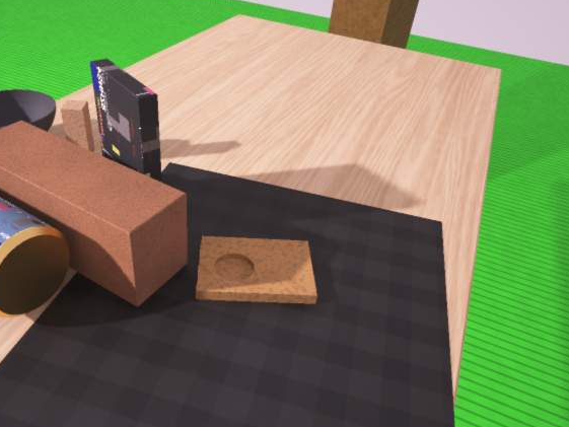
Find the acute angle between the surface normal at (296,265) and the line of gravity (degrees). 0
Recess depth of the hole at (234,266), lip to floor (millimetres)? 6
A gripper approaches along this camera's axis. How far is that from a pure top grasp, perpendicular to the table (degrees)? 54
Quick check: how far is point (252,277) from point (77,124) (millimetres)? 246
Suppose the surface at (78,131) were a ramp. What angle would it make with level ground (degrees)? 90
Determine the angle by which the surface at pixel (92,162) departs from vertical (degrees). 90
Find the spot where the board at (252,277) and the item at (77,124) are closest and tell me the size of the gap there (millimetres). 177
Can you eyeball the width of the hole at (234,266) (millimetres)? 31
